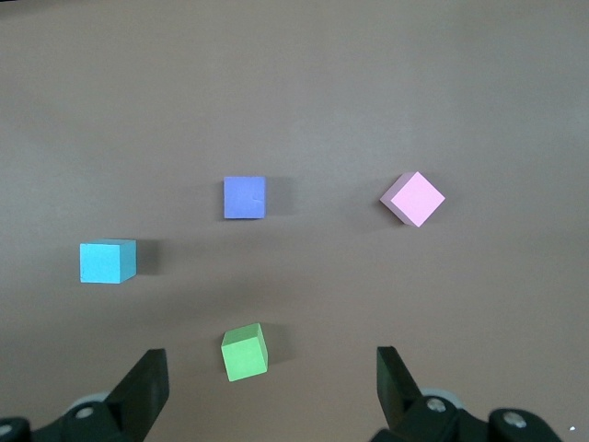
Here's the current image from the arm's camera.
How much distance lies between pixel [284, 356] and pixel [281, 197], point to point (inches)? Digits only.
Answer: 10.8
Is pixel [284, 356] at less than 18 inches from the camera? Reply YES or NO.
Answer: NO
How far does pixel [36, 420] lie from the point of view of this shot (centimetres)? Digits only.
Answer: 61.3
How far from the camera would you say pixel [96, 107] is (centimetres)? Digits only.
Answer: 56.6
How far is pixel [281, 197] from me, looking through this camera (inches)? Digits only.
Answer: 23.1
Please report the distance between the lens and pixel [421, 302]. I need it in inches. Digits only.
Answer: 24.0
